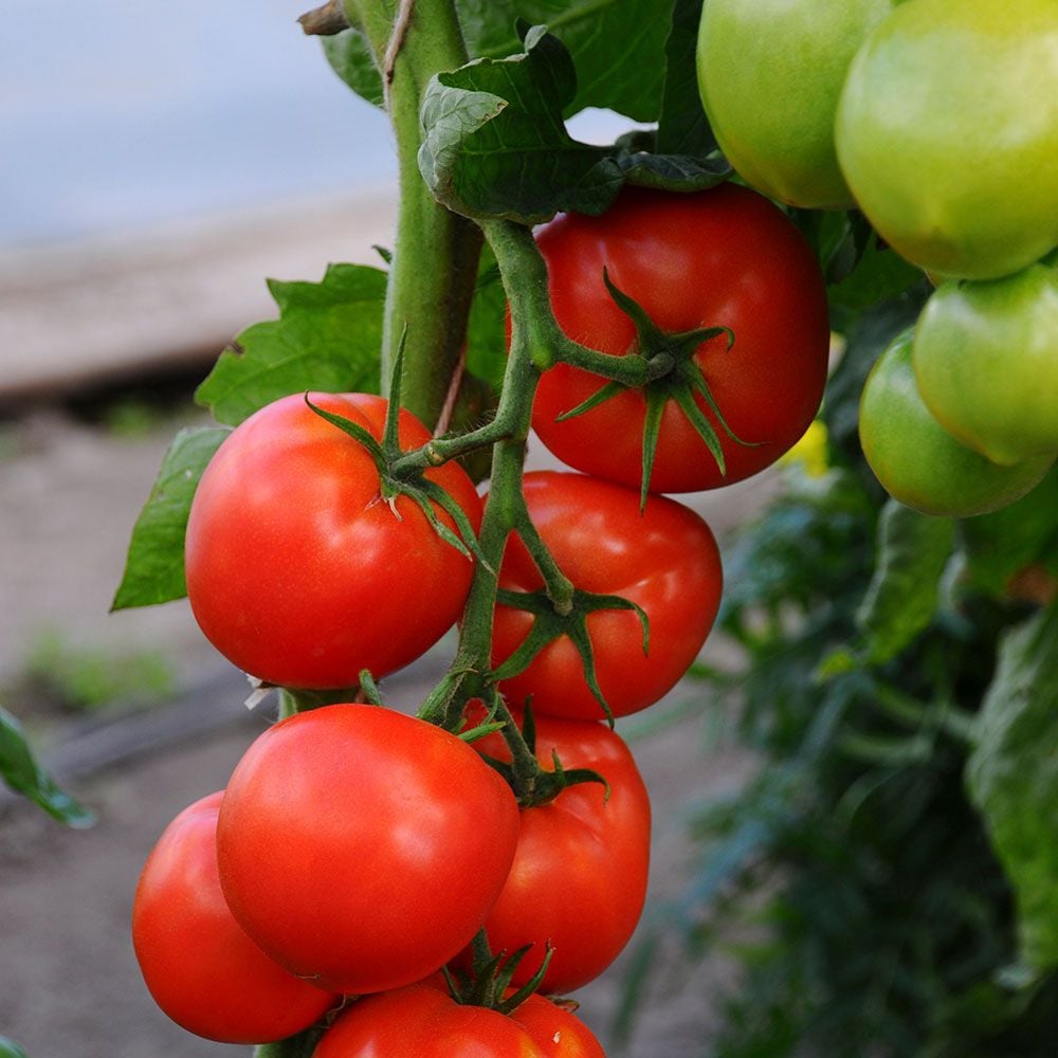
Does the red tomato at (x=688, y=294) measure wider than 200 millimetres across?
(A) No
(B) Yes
A
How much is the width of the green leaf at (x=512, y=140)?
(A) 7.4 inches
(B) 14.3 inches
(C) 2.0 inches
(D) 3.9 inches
C
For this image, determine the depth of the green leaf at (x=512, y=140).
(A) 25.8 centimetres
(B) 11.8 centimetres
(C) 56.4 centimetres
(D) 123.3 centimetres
C
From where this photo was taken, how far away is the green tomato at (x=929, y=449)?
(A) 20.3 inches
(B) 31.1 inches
A
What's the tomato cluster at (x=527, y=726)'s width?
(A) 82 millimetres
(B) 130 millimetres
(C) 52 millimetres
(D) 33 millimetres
B
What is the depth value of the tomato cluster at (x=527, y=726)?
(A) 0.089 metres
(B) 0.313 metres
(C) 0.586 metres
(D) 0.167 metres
C
